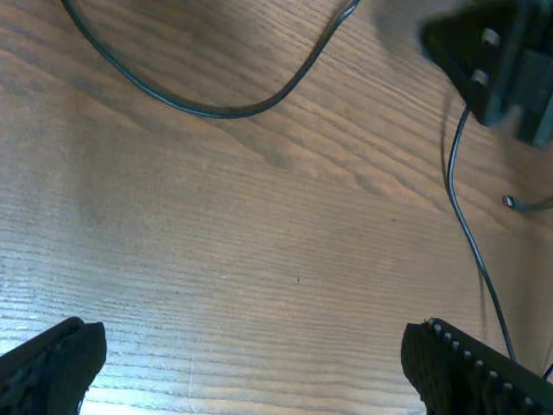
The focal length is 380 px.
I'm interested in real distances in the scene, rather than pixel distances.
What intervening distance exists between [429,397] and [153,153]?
0.196 meters

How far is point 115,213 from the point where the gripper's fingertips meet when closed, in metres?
0.158

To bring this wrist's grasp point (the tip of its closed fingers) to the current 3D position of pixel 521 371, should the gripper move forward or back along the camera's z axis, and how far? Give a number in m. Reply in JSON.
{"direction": "back", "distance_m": 0.027}

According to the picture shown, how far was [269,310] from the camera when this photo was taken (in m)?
0.271

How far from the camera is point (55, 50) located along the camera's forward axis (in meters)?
0.203

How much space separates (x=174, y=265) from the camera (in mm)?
238

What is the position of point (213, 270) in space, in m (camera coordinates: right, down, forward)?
(-0.043, 0.042, 0.251)

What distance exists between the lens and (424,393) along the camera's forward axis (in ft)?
0.310

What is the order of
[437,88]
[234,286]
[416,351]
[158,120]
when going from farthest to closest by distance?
[437,88]
[234,286]
[158,120]
[416,351]

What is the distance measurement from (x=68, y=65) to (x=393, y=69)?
0.247 metres

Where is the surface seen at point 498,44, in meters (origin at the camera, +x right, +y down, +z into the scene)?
(0.113, -0.083, 0.196)

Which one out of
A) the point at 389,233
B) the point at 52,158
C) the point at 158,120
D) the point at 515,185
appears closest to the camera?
the point at 52,158

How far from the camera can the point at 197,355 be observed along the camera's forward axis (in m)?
0.247

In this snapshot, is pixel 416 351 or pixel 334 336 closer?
pixel 416 351

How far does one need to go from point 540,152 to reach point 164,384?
44.2 centimetres

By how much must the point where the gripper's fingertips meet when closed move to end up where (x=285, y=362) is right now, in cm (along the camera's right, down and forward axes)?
(1.2, 8.2, 18.4)

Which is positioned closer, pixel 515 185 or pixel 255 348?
pixel 255 348

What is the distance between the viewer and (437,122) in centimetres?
34.6

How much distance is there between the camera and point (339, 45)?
0.293 metres

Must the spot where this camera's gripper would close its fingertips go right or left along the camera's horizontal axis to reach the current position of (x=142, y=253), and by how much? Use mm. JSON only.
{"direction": "left", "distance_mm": 77}

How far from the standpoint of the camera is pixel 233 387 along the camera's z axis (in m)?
0.260

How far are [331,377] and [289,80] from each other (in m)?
0.232

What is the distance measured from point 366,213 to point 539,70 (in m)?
0.153

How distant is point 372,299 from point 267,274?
102mm

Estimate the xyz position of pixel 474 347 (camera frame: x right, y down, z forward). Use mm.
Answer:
(40, 28, 77)

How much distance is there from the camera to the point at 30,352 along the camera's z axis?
0.071m
